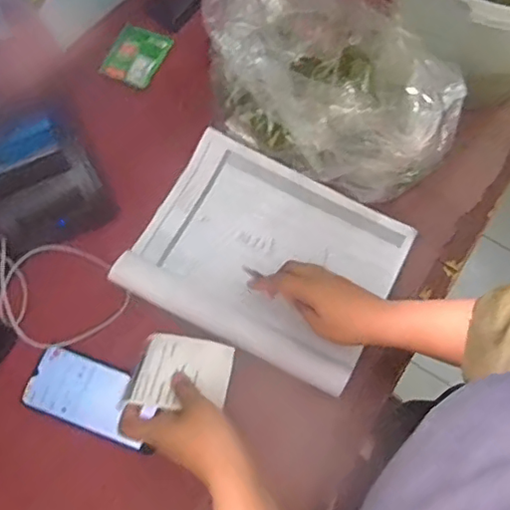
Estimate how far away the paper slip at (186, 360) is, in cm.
59.7
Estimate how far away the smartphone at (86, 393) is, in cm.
65.4
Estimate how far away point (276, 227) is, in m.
0.67
